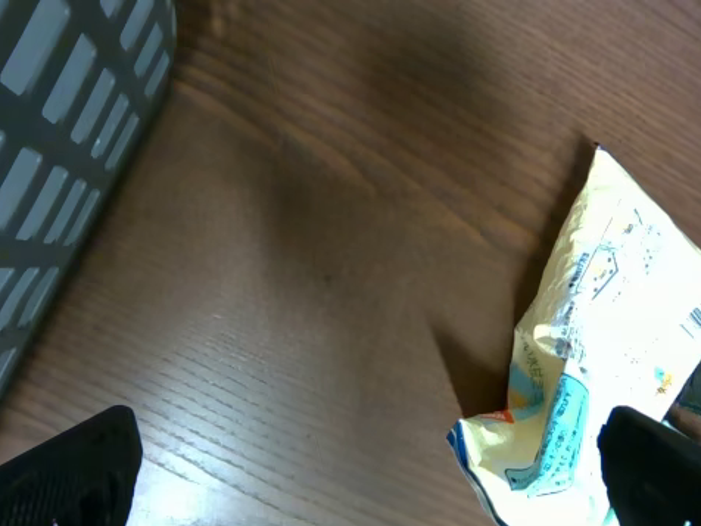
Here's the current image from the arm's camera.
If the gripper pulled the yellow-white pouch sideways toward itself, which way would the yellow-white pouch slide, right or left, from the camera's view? left
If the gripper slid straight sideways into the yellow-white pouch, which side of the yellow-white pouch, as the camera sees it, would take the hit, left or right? left
